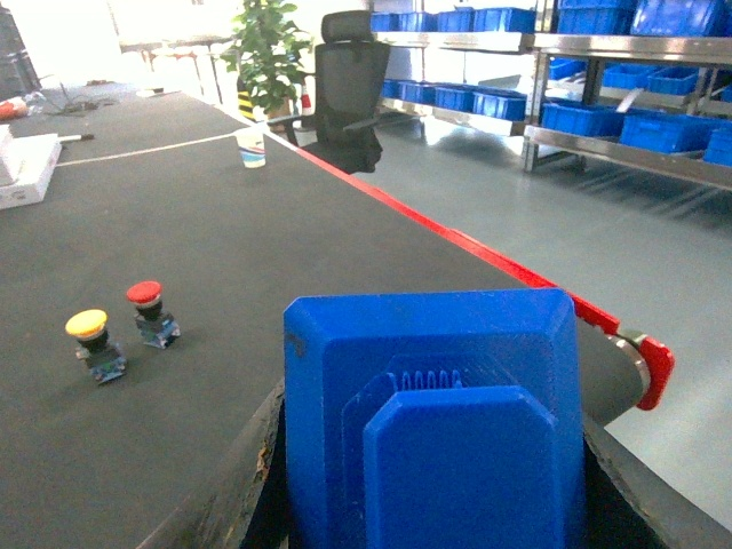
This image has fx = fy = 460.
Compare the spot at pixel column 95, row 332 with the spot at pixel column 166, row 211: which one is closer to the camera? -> Going with the spot at pixel column 95, row 332.
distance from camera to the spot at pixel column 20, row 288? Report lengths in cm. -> Roughly 72.0 cm.
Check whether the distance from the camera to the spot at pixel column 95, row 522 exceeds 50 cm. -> no
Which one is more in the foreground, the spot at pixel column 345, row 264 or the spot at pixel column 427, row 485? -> The spot at pixel column 427, row 485 is nearer the lens.
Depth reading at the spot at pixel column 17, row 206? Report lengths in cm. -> The camera is 103.3 cm from the spot at pixel column 17, row 206.
